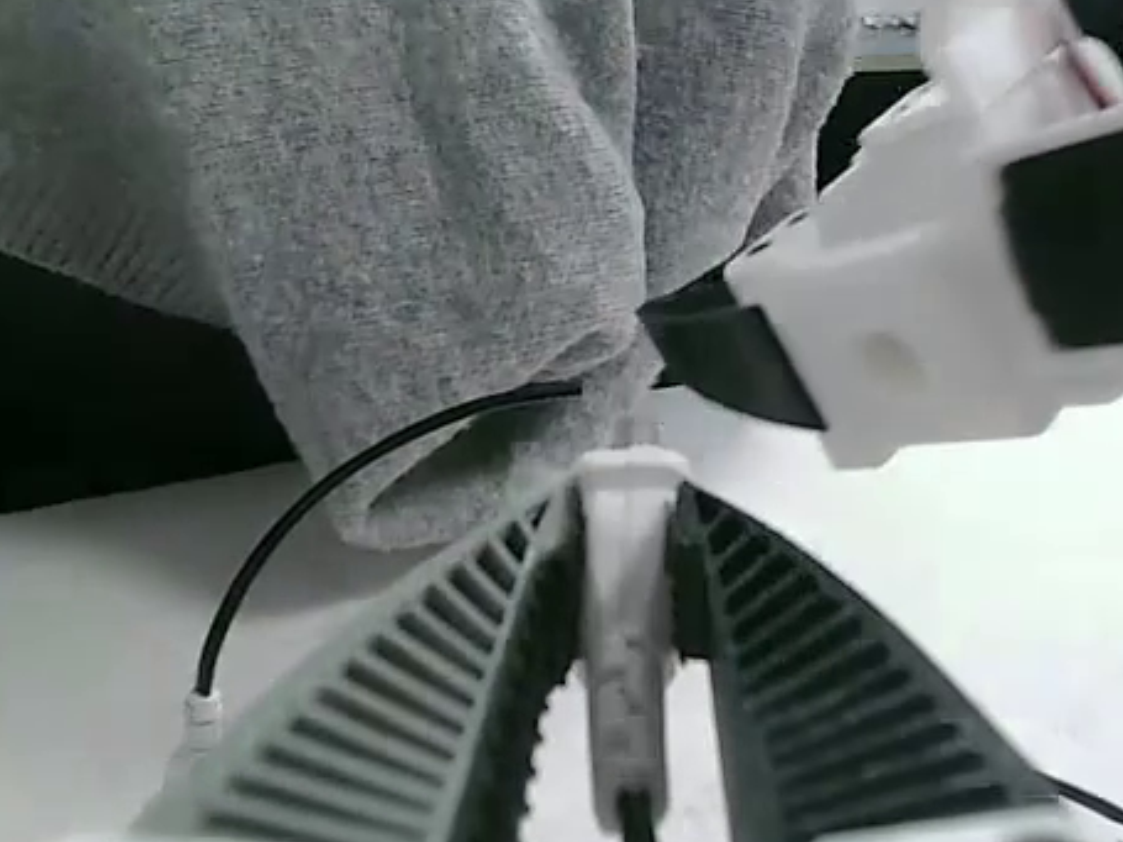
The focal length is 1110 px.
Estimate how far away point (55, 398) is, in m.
0.464
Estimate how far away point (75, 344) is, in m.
0.455
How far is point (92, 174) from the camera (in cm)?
40.9
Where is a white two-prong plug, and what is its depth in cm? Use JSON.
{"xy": [623, 680], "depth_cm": 12.1}
